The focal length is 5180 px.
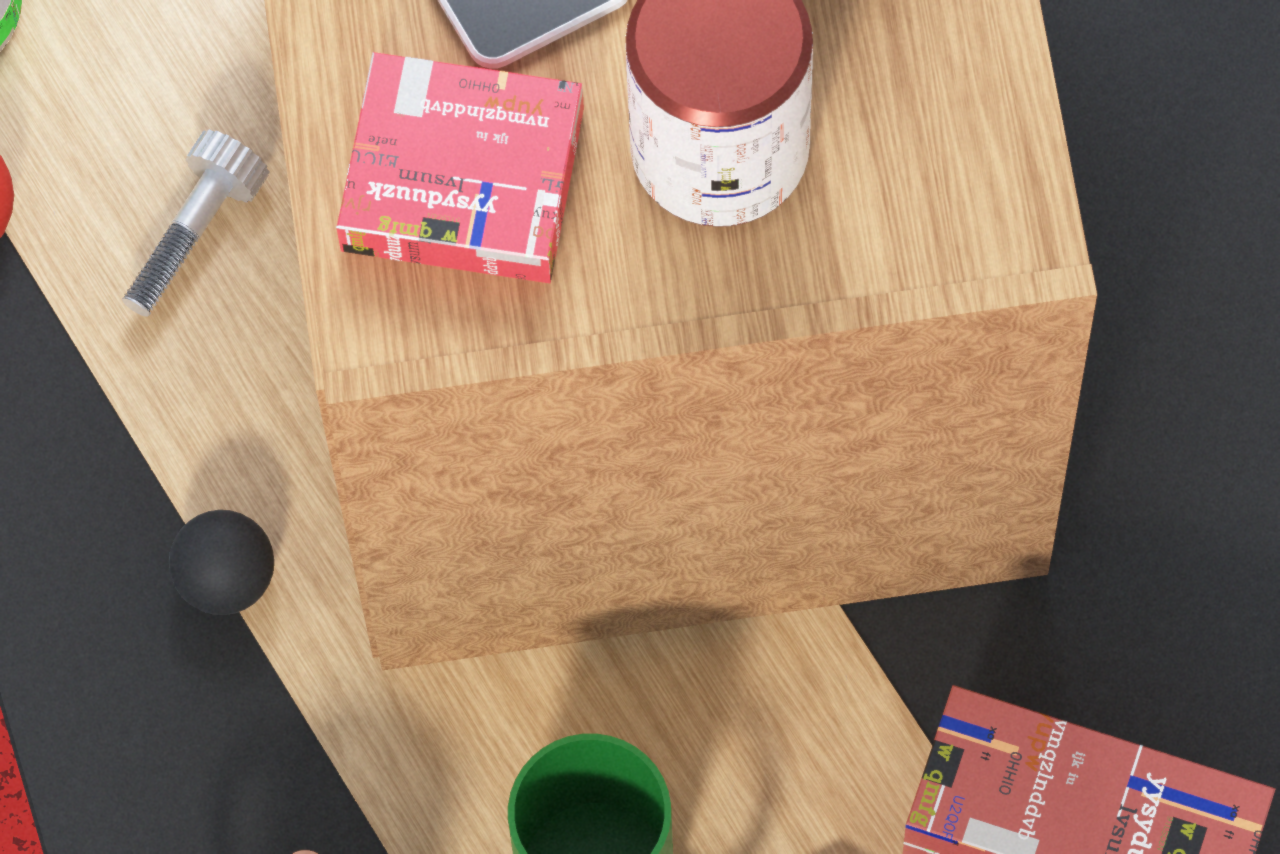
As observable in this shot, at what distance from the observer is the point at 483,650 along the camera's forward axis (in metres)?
2.43

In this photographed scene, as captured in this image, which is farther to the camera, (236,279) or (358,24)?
(236,279)

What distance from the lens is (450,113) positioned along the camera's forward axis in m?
2.12

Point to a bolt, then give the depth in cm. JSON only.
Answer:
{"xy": [215, 183], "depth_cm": 249.9}

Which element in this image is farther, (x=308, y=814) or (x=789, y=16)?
(x=308, y=814)

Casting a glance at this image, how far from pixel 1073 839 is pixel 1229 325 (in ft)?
1.04

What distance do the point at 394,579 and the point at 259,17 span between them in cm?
36.9

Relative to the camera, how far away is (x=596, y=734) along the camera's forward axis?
7.602ft

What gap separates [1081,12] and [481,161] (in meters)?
0.53

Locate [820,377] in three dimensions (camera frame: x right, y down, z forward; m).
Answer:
(0.075, -0.021, 2.161)

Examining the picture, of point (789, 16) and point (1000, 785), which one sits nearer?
point (789, 16)

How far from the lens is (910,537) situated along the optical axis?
7.776 ft

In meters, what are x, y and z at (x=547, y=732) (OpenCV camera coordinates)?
(-0.043, 0.143, 2.427)

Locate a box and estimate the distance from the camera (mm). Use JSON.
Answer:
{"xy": [461, 167], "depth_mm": 2114}

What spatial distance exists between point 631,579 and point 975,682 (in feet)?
0.59

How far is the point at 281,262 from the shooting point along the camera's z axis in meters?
2.51

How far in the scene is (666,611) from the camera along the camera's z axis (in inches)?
95.22

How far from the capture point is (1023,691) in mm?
2432

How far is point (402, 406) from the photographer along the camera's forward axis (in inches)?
83.54
